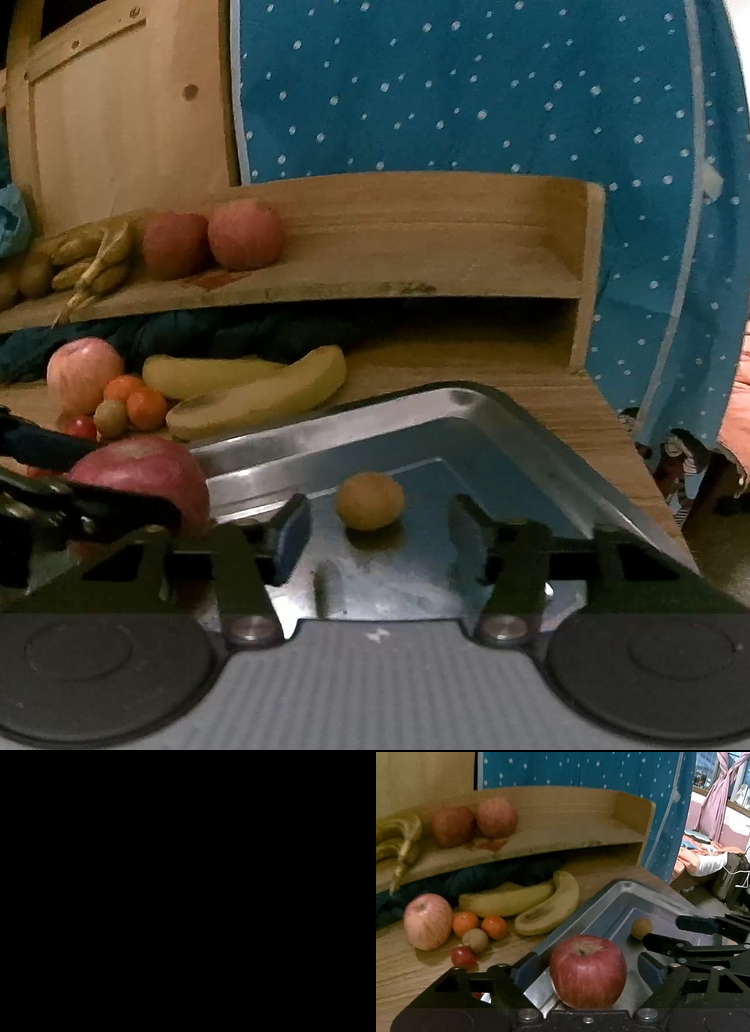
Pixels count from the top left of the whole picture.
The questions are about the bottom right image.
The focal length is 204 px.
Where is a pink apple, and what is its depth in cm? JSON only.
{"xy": [428, 921], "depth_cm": 16.1}
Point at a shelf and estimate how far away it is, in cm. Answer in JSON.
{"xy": [559, 839], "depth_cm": 29.5}
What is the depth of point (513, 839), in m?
0.27
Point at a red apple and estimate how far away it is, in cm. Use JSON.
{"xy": [587, 971], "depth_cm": 14.4}
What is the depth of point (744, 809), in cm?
154.4
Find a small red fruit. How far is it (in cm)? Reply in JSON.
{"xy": [463, 956], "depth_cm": 16.9}
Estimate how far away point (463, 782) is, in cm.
23.6
